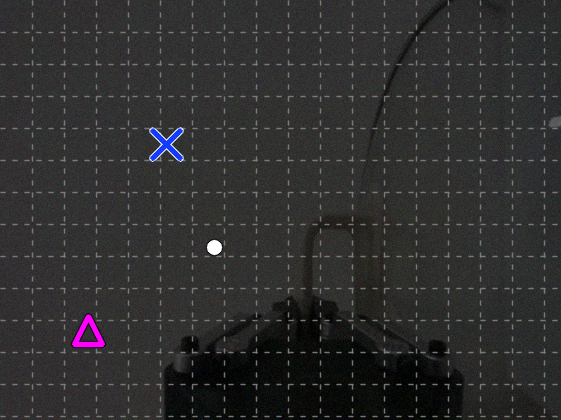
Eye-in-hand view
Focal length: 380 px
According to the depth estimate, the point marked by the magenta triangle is 0.596 m from the camera.
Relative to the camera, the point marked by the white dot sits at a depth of 0.586 m.
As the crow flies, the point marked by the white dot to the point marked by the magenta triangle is 0.241 m.
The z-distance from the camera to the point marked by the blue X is 0.605 m.
